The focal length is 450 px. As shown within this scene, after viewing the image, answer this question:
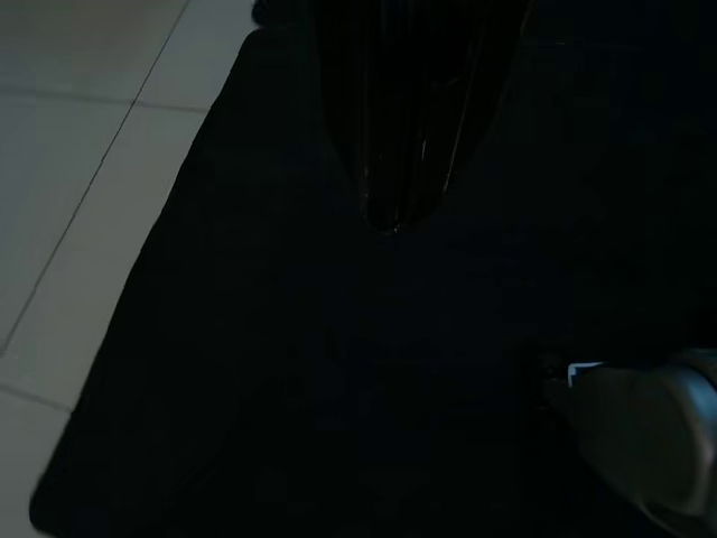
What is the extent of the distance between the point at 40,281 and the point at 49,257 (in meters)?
0.047

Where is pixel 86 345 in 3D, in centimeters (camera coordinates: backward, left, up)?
(-68.0, 42.2, -11.0)

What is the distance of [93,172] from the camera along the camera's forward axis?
33.17 inches

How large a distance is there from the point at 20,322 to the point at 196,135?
447 mm

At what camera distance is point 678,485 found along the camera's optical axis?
0.793 ft

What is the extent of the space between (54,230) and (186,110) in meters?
0.335

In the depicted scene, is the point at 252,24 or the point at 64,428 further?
the point at 252,24

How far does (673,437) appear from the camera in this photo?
24.4 centimetres

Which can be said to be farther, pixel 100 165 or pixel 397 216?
pixel 100 165

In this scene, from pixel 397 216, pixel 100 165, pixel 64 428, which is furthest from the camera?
pixel 100 165

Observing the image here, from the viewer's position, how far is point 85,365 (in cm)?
66.7

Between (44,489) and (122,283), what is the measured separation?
1.031ft

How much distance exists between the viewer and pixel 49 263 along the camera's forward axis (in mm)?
767

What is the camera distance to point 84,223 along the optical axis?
798 mm

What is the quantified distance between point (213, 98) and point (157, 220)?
0.277 metres

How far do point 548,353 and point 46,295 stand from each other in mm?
785

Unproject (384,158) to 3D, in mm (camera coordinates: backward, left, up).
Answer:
(-79, -4, 21)

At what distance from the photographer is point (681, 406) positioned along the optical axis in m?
0.240

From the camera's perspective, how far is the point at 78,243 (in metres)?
0.781

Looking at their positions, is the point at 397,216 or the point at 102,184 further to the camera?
the point at 102,184

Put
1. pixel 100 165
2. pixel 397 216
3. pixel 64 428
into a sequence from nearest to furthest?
pixel 397 216 < pixel 64 428 < pixel 100 165

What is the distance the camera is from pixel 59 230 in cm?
79.2

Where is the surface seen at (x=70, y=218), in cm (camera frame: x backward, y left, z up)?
(-80.6, 53.1, 10.3)
